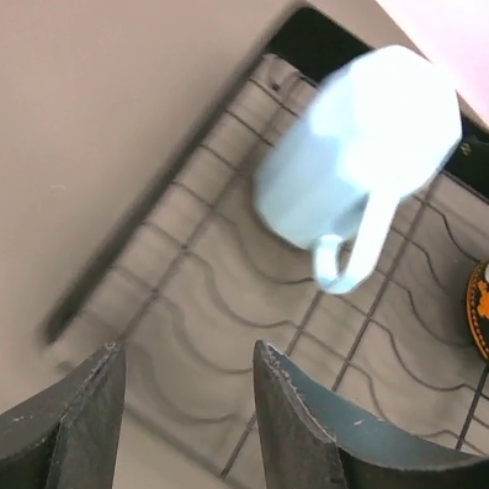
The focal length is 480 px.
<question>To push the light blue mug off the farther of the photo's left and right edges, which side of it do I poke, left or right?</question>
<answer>Right.</answer>
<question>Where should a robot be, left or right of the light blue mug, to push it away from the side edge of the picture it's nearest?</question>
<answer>Right.</answer>
